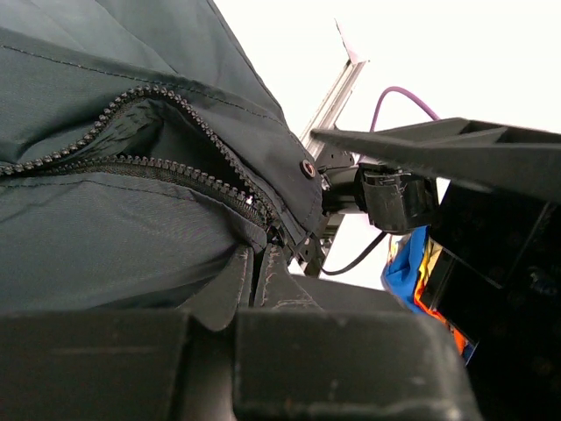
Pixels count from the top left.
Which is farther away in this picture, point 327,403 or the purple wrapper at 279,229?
This image doesn't seem to have a purple wrapper in it.
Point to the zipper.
175,170
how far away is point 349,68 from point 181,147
49.9 cm
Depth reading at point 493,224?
14.5 cm
